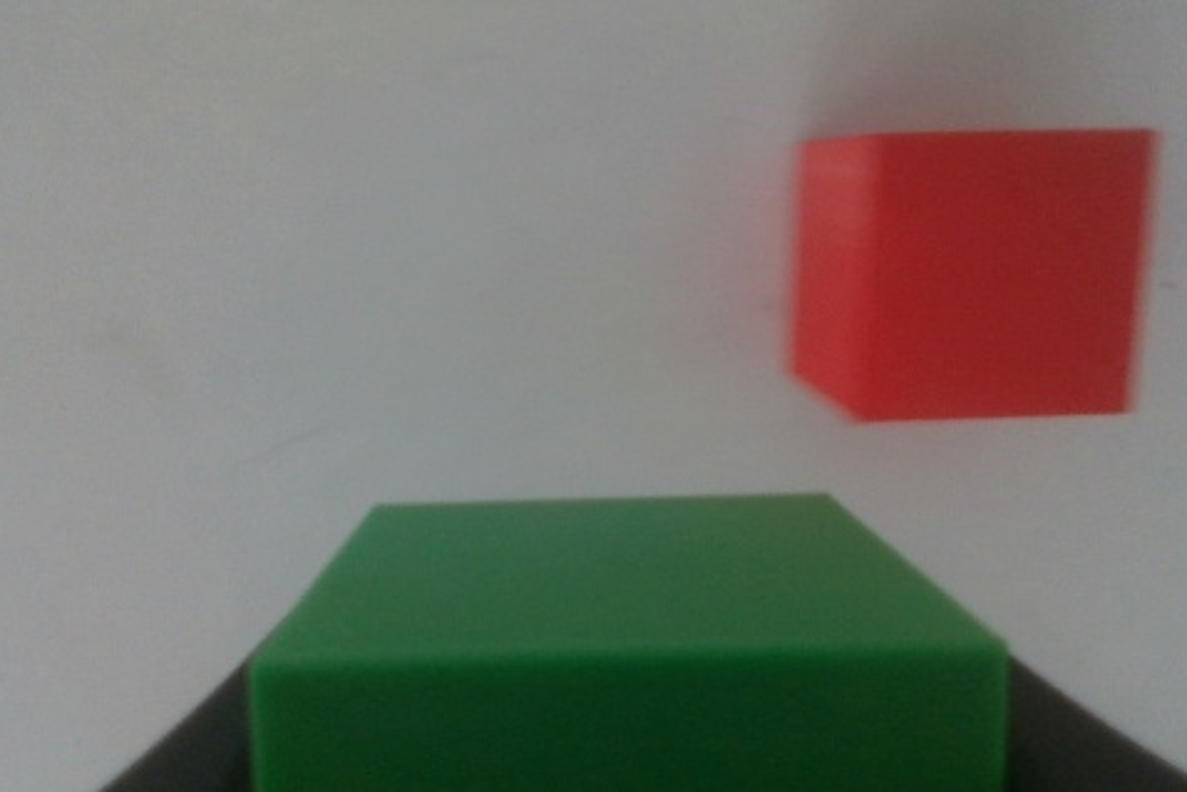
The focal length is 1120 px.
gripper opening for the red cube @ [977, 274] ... 0.06 metres
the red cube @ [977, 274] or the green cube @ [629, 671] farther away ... the red cube
